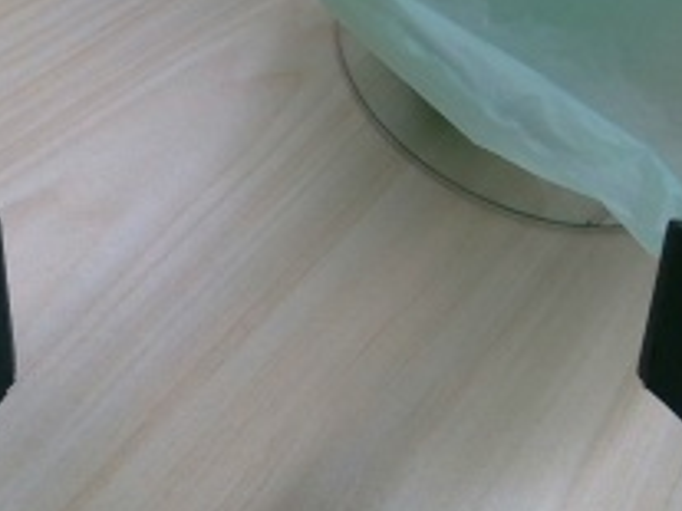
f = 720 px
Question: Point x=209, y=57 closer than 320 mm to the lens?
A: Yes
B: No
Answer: A

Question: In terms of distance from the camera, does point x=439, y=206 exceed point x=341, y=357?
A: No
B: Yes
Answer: B

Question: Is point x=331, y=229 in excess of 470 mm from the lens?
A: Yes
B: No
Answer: B

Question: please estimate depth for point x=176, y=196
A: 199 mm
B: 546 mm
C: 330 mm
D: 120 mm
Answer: A

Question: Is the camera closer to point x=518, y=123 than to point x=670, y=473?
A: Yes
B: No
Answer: A

